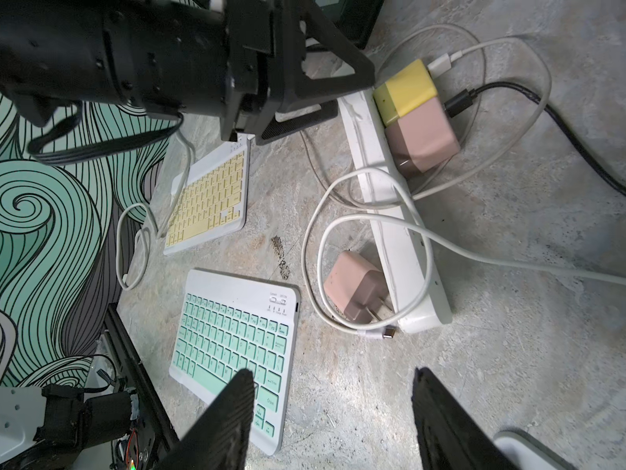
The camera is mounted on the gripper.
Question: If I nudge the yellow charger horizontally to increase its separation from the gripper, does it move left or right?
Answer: right

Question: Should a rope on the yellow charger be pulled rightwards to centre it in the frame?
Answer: no

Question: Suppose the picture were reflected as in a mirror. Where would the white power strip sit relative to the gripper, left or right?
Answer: left

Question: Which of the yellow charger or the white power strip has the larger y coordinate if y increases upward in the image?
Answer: the yellow charger

